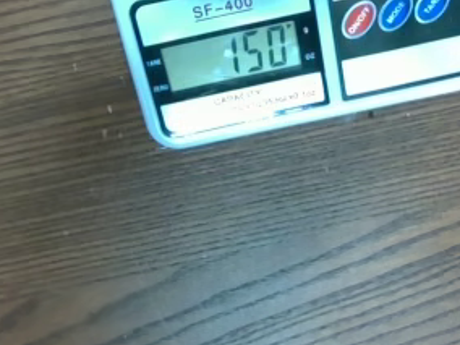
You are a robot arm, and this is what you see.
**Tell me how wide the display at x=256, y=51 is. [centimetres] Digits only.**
1.8

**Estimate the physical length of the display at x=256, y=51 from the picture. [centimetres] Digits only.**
5.2

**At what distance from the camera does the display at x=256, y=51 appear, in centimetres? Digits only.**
20.5

